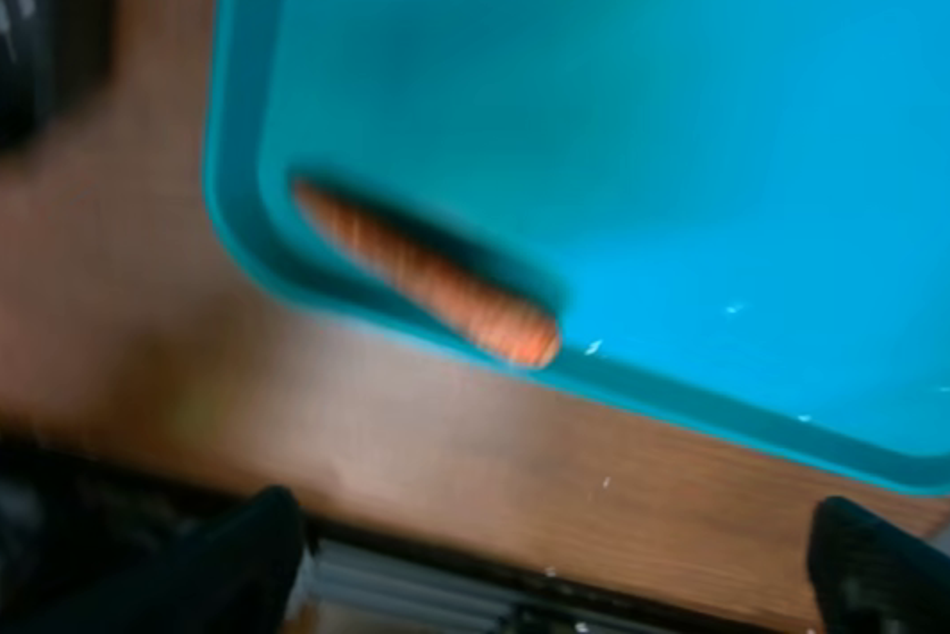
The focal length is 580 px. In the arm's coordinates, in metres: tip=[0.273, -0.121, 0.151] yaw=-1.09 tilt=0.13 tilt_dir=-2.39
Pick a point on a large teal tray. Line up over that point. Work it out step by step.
Large teal tray: pixel (791, 181)
Going straight down, the gripper lands at: (542, 181)
Gap right in the picture: about 0.097 m
Gap up in the picture: about 0.000 m
Picture right, in the arm's axes = (cos(yaw), sin(yaw)) = (cos(-1.09), sin(-1.09)) = (0.462, -0.887)
Picture up, in the arm's axes = (-sin(yaw), cos(yaw)) = (0.887, 0.462)
Move = gap right * picture right + gap up * picture up = 0.097 * (0.462, -0.887) + 0.000 * (0.887, 0.462) = (0.045, -0.086) m
Target = tip + move = (0.273, -0.121) + (0.045, -0.086) = (0.318, -0.207) m
Length of the move = sqrt(0.045^2 + (-0.086)^2) = 0.097 m
Lined up already (within 0.02 m)? 0.097 >= 0.02, so no
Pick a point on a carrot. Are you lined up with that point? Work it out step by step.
Carrot: pixel (497, 320)
Going straight down, the gripper lands at: (542, 181)
Gap right in the picture: about -0.019 m
Gap up in the picture: about -0.048 m
Picture right, in the arm's axes = (cos(yaw), sin(yaw)) = (cos(-1.09), sin(-1.09)) = (0.462, -0.887)
Picture up, in the arm's axes = (-sin(yaw), cos(yaw)) = (0.887, 0.462)
Move = gap right * picture right + gap up * picture up = -0.019 * (0.462, -0.887) + (-0.048) * (0.887, 0.462) = (-0.051, -0.005) m
Target = tip + move = (0.273, -0.121) + (-0.051, -0.005) = (0.222, -0.126) m
Length of the move = sqrt((-0.051)^2 + (-0.005)^2) = 0.051 m
Lined up (within 0.02 m)? 0.051 >= 0.02, so no
